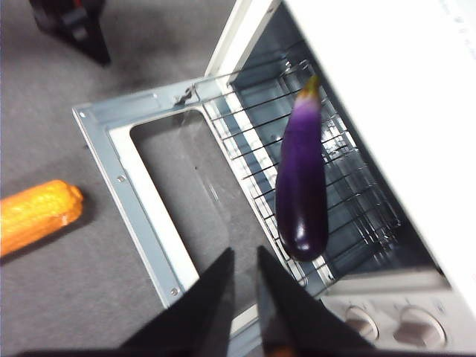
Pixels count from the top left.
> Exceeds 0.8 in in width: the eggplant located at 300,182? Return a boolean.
true
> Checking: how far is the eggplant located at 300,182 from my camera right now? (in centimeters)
31.3 cm from the camera.
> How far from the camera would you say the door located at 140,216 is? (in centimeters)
That's 33.4 cm.
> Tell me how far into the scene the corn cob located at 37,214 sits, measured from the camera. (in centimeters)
It's 29.5 cm away.
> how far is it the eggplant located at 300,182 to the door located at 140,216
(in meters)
Straight line: 0.161 m.
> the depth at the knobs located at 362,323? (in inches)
12.8 in from the camera.
